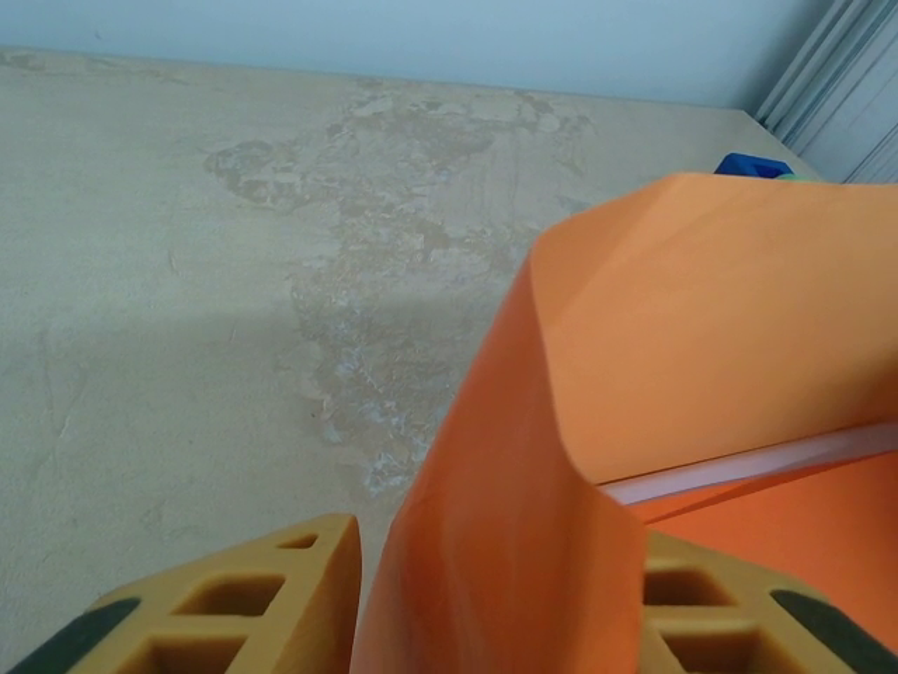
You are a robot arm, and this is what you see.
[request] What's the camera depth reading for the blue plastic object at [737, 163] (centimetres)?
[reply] ~43.1 cm
